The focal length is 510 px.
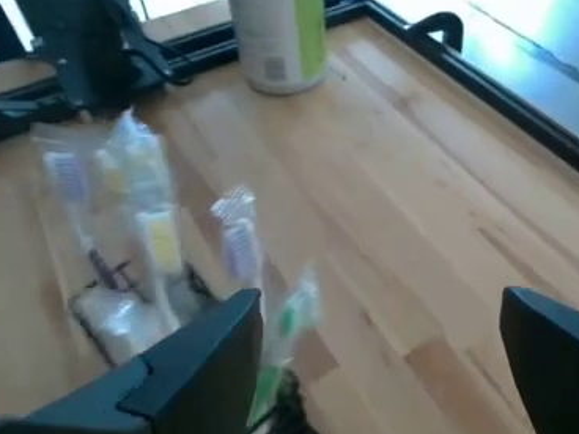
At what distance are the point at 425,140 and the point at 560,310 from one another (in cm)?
48.6

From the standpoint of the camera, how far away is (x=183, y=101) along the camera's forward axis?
0.644m

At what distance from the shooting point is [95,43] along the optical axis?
60.7 centimetres

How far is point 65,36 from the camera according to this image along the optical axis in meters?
0.597

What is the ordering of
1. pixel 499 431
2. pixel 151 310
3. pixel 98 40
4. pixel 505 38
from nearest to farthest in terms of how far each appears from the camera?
1. pixel 151 310
2. pixel 499 431
3. pixel 98 40
4. pixel 505 38

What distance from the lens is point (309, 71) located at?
617 millimetres

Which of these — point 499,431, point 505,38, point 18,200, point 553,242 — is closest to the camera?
point 499,431

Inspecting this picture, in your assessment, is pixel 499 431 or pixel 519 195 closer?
pixel 499 431

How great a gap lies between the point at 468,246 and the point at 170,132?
35.8cm

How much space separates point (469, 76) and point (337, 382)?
16.06 inches

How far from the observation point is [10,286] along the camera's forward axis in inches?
18.92

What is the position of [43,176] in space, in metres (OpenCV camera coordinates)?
(-0.263, -0.043, 0.576)

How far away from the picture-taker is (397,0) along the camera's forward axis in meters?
2.543

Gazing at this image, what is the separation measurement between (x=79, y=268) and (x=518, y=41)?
2260 millimetres

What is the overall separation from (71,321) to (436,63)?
50.7cm

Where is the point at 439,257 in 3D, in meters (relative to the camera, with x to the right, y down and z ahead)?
(0.136, 0.036, 0.446)

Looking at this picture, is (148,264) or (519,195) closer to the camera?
(148,264)

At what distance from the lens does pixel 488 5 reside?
2.421 meters

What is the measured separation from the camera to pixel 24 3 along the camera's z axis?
57.6cm

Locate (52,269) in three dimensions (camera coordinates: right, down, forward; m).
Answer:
(-0.214, 0.048, 0.487)

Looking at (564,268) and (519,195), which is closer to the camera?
(564,268)

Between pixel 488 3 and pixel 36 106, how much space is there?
2.403 meters

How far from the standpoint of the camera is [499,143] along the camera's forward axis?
1.751 ft
